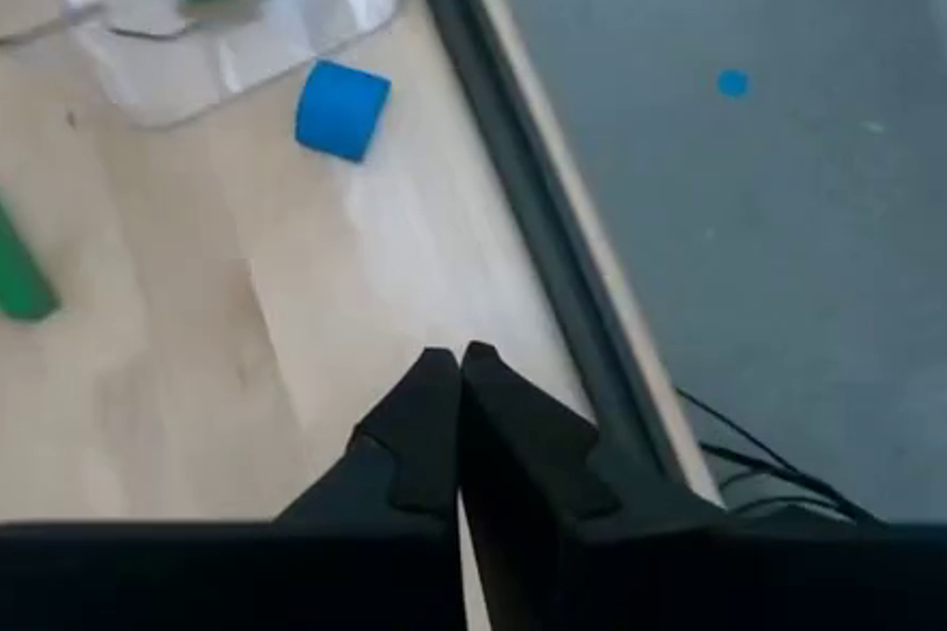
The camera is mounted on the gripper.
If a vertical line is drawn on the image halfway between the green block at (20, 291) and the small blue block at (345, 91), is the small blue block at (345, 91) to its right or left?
right
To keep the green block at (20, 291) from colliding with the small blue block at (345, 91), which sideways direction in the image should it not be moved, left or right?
right
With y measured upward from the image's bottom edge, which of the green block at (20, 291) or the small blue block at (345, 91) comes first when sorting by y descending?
the small blue block
